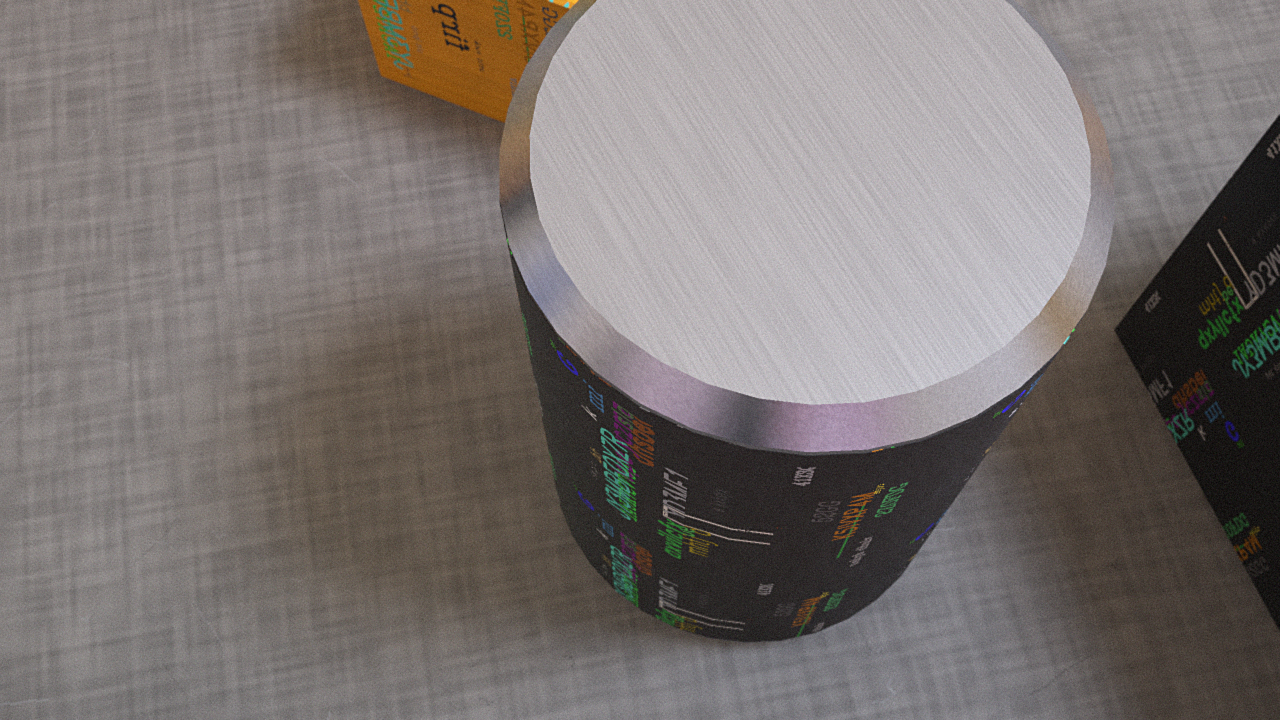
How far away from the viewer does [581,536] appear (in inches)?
9.20

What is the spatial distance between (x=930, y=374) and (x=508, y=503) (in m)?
0.126

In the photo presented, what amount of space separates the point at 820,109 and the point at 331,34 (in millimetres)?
172

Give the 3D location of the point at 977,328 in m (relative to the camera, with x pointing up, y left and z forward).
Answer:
(0.003, -0.037, 0.147)

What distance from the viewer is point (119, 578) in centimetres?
24.8

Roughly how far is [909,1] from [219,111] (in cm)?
17.7

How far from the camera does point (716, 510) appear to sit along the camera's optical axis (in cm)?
17.0

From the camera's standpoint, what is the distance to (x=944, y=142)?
15.7cm

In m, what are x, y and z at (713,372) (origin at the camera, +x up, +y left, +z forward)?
(-0.001, -0.008, 0.145)

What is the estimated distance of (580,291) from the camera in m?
0.149

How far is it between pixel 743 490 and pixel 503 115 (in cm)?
14.8

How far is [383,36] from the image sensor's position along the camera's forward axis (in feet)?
0.909

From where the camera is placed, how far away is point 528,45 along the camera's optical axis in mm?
257

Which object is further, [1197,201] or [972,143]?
[1197,201]

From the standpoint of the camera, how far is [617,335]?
0.147 meters

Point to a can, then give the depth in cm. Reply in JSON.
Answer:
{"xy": [790, 282], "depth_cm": 14.9}

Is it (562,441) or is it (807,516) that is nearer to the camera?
(807,516)
